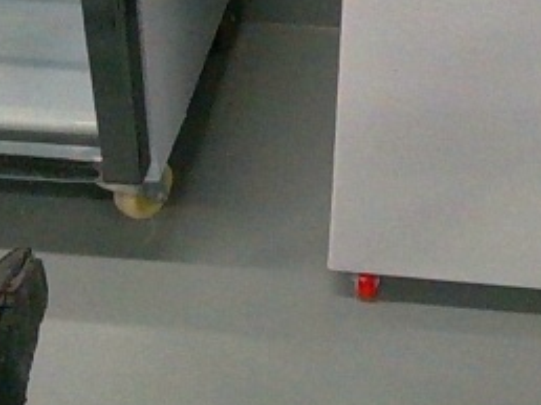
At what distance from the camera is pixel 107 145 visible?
72.3 centimetres

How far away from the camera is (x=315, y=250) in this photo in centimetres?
88.7

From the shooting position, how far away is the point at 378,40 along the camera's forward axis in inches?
23.85

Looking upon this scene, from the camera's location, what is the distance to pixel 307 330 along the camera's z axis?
80.5 centimetres

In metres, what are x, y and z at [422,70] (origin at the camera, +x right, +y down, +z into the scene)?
(0.113, -0.099, 0.615)

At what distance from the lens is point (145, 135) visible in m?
0.714

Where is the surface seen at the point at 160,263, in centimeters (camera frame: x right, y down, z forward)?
(-11.2, 6.0, 87.0)

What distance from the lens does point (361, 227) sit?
72.1cm

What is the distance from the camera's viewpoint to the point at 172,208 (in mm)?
938

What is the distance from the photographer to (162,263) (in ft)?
2.855

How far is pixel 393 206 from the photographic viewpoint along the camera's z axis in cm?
70.0
